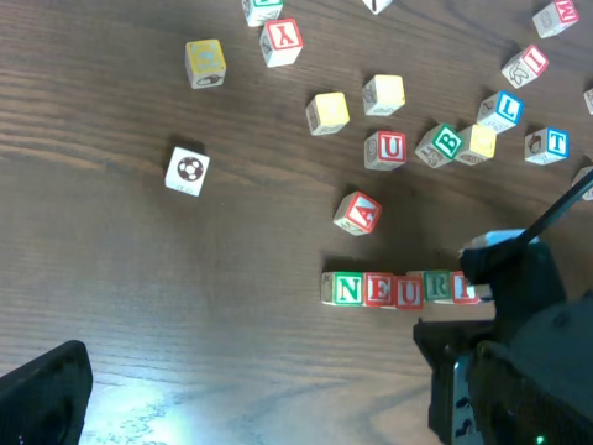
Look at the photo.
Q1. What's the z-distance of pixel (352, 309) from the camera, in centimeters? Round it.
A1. 39 centimeters

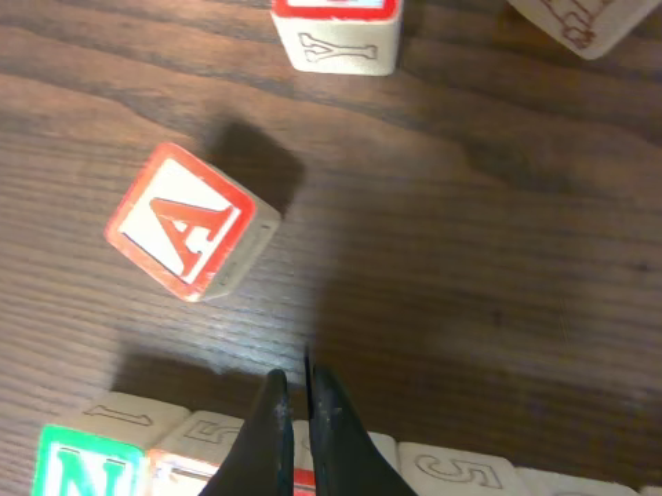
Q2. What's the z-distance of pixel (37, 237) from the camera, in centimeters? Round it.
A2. 14 centimeters

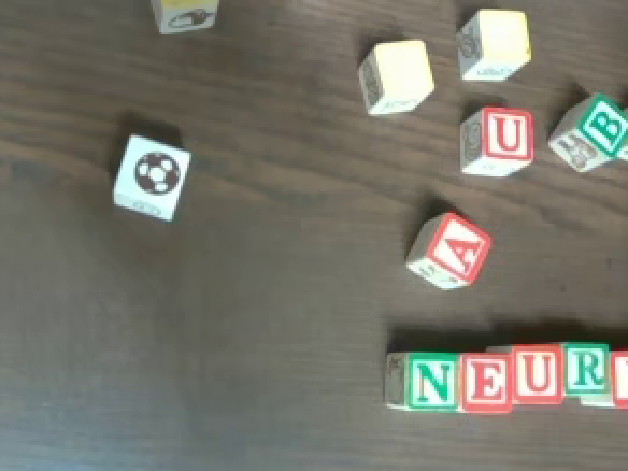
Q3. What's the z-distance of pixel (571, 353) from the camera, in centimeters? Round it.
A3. 38 centimeters

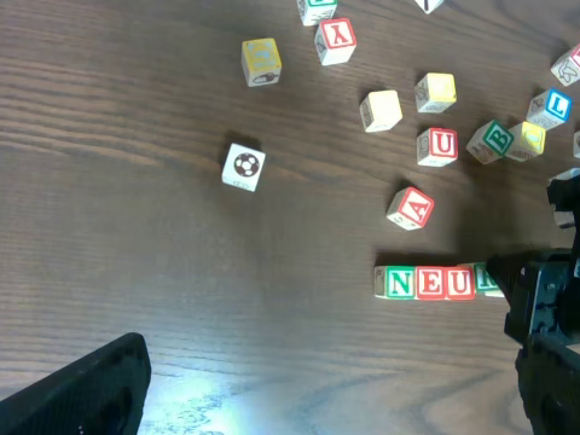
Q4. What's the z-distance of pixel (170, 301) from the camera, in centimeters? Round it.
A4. 35 centimeters

